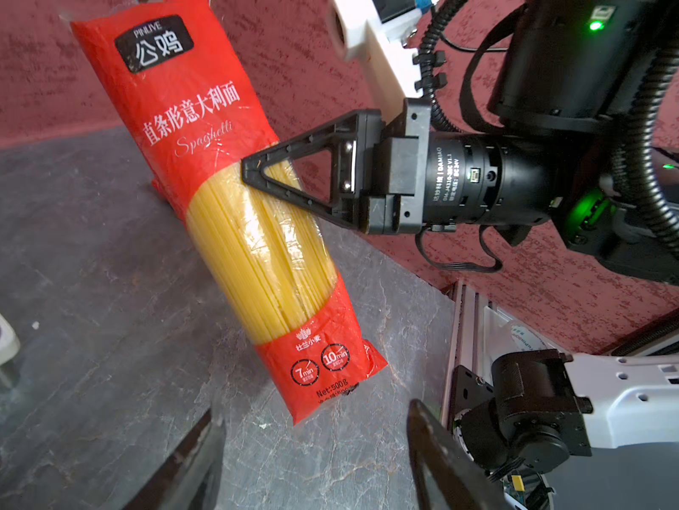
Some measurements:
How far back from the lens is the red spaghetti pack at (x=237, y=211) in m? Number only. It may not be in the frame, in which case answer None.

0.180

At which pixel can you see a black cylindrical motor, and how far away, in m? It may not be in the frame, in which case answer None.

(x=462, y=177), 0.179 m

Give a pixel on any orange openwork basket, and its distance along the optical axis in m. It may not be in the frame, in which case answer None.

None

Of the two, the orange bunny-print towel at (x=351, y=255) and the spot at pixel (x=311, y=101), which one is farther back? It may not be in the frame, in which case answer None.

None

